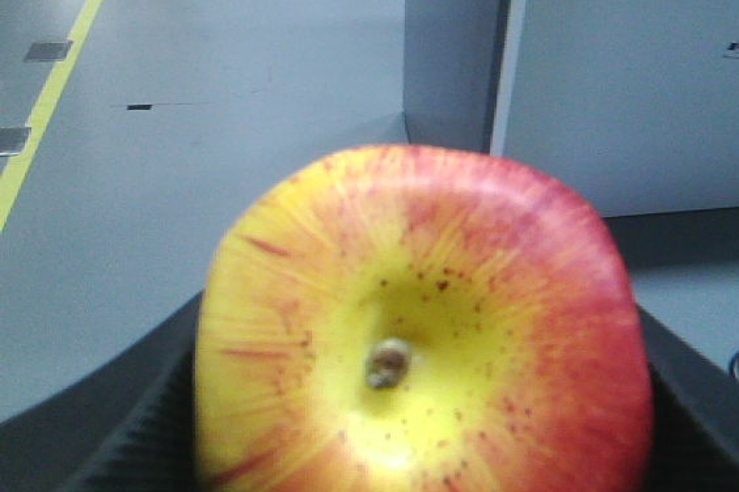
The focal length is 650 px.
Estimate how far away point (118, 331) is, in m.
1.291
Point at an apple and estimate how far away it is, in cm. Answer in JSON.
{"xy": [421, 325], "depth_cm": 9.0}
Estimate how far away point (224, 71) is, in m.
1.987
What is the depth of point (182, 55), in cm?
204.3
